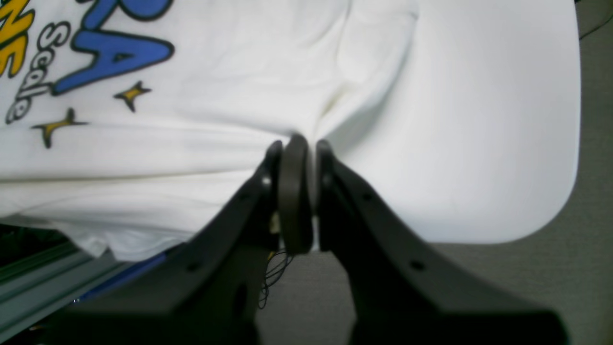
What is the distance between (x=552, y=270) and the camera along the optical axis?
0.846 metres

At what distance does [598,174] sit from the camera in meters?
0.791

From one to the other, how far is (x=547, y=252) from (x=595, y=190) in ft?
0.777

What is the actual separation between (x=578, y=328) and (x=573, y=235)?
330 millimetres

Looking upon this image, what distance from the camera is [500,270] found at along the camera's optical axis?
0.869m

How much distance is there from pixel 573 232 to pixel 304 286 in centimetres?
90.0

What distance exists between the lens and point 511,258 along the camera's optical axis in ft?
2.822

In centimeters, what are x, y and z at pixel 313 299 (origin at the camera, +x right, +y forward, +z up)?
(2.0, 97.0, -46.9)

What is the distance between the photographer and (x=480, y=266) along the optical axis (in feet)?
2.876

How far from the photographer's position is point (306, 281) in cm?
96.5

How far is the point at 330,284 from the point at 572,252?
790 millimetres

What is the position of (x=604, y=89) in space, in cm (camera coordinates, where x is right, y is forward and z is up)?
(88.1, 76.3, 24.9)

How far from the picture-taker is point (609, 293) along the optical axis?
828 mm

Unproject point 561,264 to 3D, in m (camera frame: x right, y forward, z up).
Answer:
(0.823, 0.840, -0.297)

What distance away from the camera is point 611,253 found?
32.03 inches

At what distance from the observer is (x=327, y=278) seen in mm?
952
